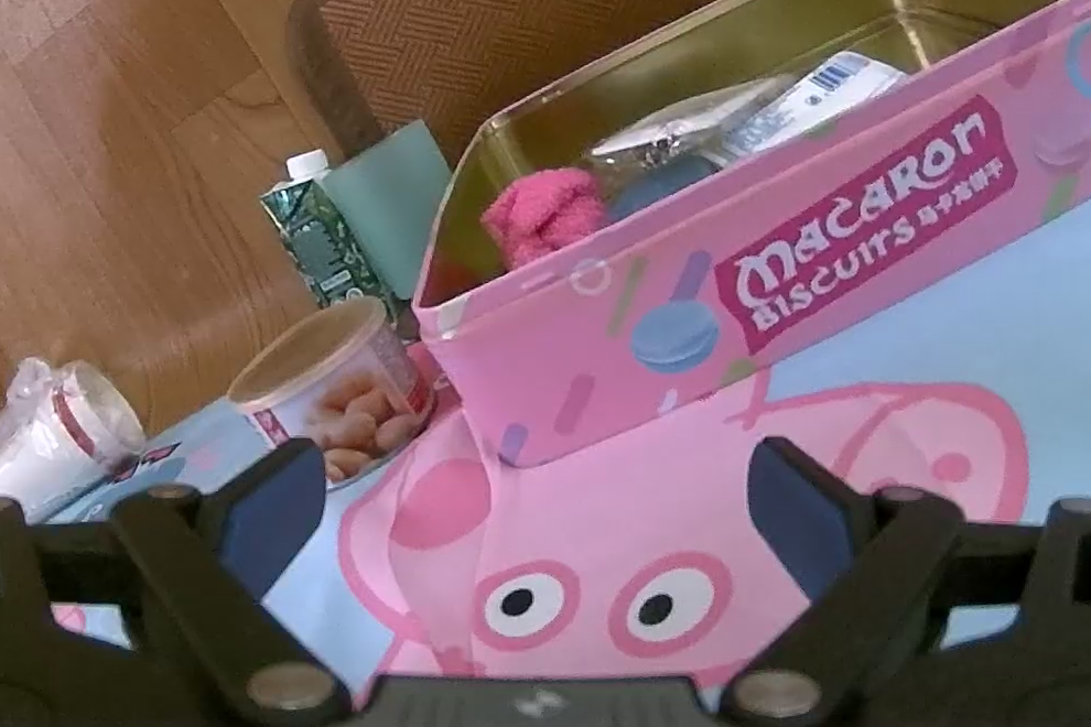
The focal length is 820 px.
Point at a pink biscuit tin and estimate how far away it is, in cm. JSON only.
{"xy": [1046, 87], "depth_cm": 21.8}
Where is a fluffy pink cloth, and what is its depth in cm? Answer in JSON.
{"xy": [543, 212], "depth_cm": 35.7}
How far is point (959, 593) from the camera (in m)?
0.082
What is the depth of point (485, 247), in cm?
38.7
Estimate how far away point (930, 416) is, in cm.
19.5
